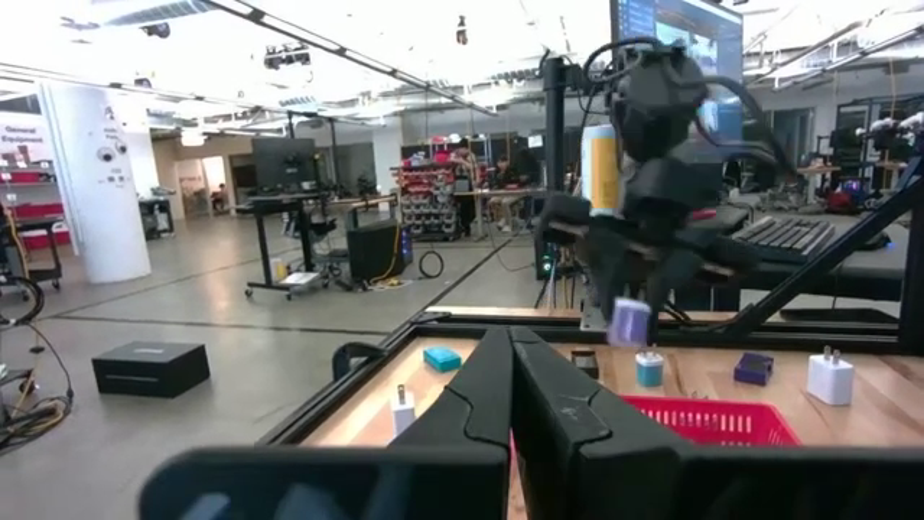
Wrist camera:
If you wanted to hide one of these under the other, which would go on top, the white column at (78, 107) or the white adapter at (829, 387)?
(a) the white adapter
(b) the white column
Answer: b
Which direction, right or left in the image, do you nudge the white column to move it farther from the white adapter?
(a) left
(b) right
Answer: a
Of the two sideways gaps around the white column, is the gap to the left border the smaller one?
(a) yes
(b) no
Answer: a
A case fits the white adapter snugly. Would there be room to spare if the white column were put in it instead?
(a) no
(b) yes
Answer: a
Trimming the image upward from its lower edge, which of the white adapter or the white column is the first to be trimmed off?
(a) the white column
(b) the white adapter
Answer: b
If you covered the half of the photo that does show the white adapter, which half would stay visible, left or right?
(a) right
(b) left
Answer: b
